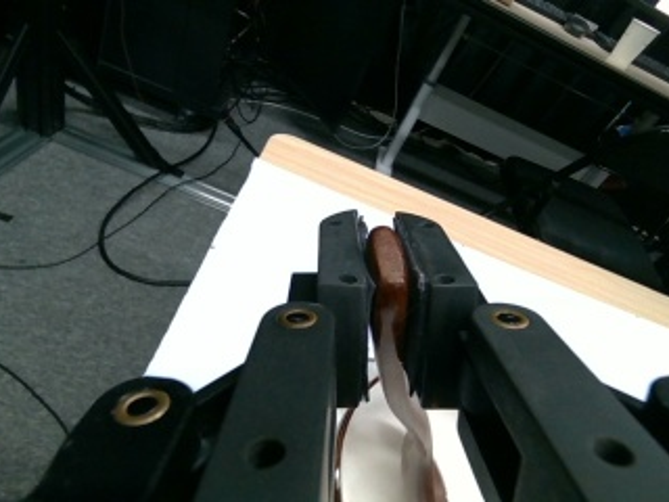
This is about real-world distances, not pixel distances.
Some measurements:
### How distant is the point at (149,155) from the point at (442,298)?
Approx. 1.374 m.

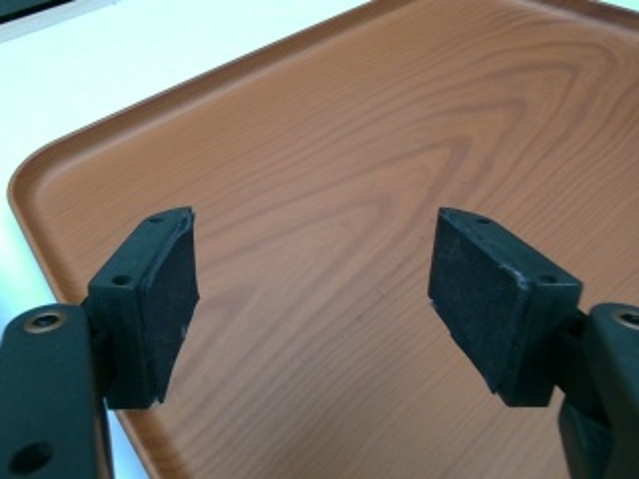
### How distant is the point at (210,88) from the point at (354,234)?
Approx. 0.143 m.

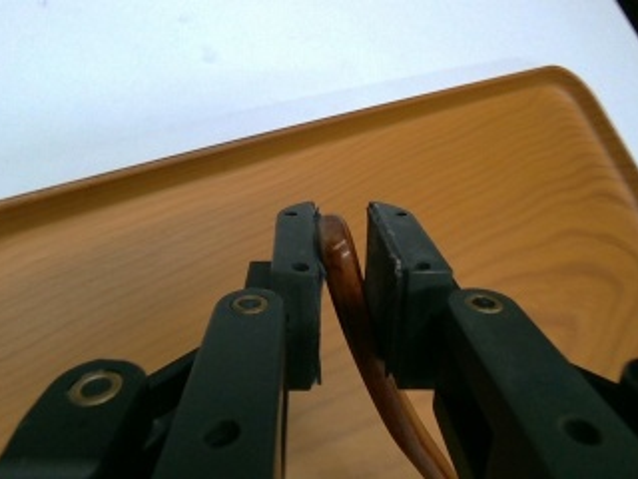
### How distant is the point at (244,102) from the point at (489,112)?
Approx. 0.154 m.

